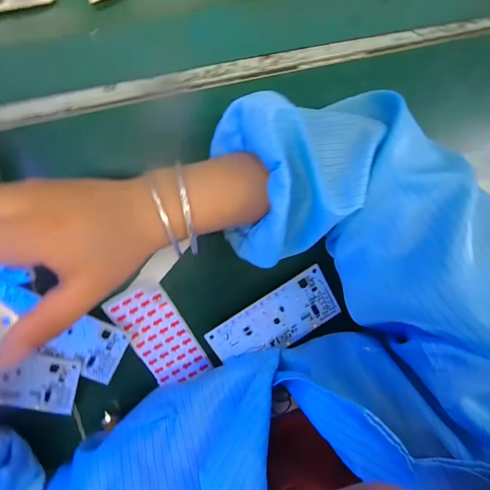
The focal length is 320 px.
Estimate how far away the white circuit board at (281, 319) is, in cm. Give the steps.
Opposite edges: (218, 357), (329, 287)
True size ≈ 11.5 cm
Size in pixels = sqrt((329 - 218)^2 + (357 - 287)^2) = 131 px
Depth = focal length * true size / size in pixels = 320 * 11.5 / 131 = 28.1 cm
